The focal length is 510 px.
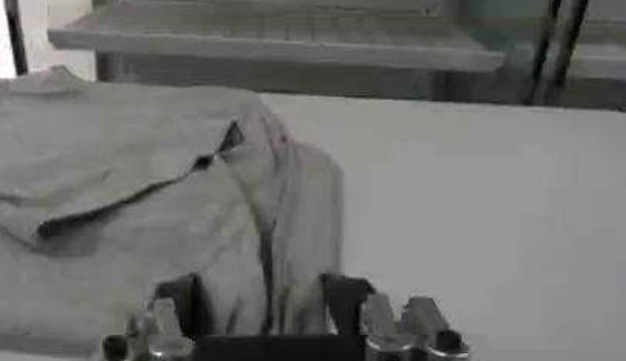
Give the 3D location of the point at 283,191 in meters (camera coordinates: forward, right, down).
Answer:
(0.308, -0.019, 0.007)

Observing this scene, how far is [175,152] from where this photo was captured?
0.336 metres

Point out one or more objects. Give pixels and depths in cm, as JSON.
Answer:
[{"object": "fabric", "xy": [270, 225], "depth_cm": 27.4}]

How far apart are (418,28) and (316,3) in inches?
11.58

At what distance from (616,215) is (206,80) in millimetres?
1178

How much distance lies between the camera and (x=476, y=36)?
46.97 inches

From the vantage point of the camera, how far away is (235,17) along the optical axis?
112.1 centimetres

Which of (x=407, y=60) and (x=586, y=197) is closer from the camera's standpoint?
(x=586, y=197)

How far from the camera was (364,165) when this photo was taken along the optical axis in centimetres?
36.6

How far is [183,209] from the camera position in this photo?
0.275 meters

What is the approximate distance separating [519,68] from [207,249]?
0.908m

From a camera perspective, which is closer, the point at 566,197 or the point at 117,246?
the point at 117,246

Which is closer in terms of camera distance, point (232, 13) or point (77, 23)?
point (77, 23)

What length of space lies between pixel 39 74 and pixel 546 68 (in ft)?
2.736

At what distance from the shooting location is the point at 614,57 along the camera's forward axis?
1.073 metres

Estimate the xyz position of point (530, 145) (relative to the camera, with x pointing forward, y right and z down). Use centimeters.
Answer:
(43.3, 17.3, -2.8)

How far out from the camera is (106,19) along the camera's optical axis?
1.025 m

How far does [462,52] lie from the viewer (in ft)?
3.386
